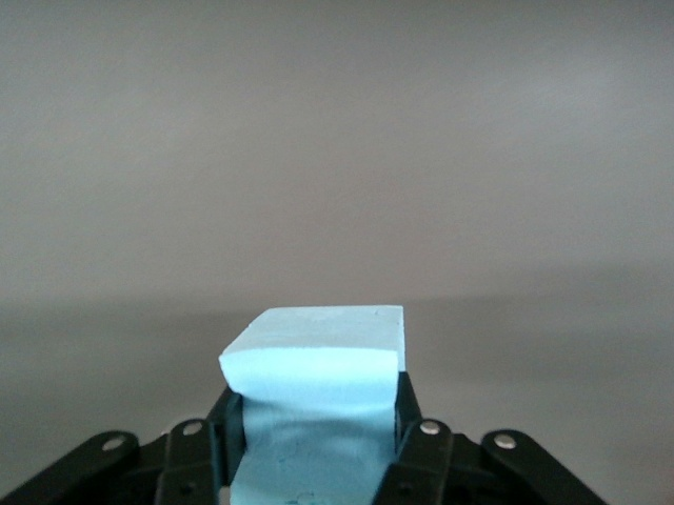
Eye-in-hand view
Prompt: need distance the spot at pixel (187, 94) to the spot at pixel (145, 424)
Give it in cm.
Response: about 29.4cm

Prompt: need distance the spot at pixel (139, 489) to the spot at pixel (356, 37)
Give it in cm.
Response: about 32.3cm

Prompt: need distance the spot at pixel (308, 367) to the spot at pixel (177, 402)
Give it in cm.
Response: about 28.6cm

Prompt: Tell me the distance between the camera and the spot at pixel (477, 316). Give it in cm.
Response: about 35.1cm

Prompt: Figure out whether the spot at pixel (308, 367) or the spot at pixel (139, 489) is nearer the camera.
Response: the spot at pixel (139, 489)

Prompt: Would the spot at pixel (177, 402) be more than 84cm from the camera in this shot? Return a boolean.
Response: false

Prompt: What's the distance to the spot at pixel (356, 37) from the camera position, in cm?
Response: about 32.0cm

